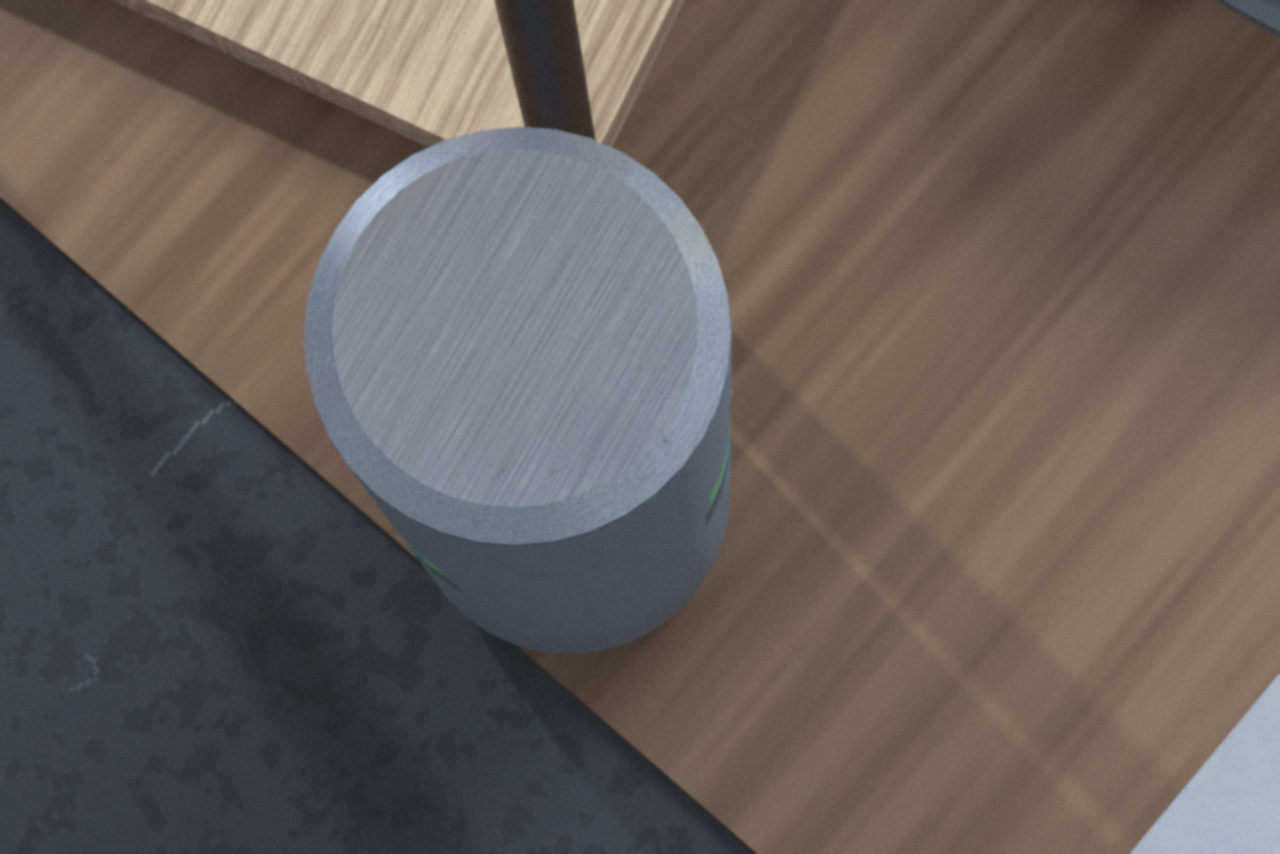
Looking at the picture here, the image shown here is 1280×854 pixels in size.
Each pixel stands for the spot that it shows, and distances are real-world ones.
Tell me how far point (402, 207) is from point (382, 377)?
0.022 meters

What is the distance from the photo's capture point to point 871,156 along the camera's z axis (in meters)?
0.502

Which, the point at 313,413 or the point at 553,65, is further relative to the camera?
the point at 313,413

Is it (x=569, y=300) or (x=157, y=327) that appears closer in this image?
(x=569, y=300)

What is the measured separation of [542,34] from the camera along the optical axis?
38.8 centimetres

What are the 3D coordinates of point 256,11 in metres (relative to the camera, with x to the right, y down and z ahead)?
(-0.065, -0.070, 0.497)

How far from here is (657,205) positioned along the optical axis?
0.364 m

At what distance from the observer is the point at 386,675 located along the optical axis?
0.490m

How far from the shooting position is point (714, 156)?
502 millimetres

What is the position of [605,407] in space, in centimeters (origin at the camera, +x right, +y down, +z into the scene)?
(-0.4, -0.2, 35.8)

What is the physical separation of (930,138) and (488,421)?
0.544 feet

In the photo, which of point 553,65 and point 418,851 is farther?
point 418,851

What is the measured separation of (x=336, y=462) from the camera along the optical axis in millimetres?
495

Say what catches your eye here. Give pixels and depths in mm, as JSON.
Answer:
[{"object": "can", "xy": [532, 381], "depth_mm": 359}]

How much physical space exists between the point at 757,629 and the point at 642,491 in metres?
0.132

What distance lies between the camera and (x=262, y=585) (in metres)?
0.493

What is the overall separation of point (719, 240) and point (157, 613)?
0.114 m

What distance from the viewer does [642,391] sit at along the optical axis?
1.177ft
